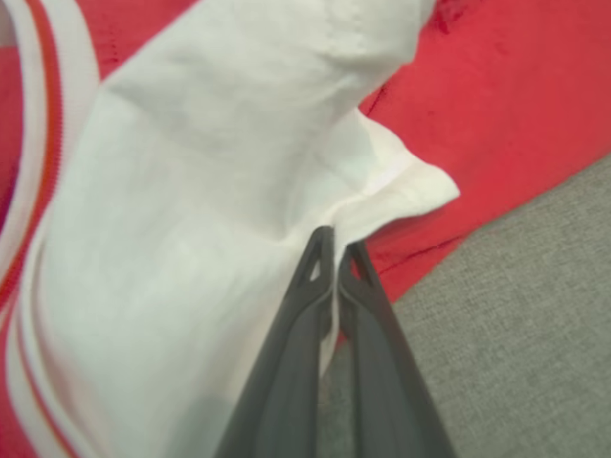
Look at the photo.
Operator: depth of the surface at (459, 189)
Roughly is fine. Tell me briefly.
Robot: Close to 11 centimetres.
Operator: depth check: the surface at (62, 114) beyond the surface at (502, 165)? True or false?
Robot: false
Operator: Range to the surface at (455, 392)? Roughly is fine. Tell me briefly.
Robot: The camera is 10 centimetres from the surface at (455, 392).
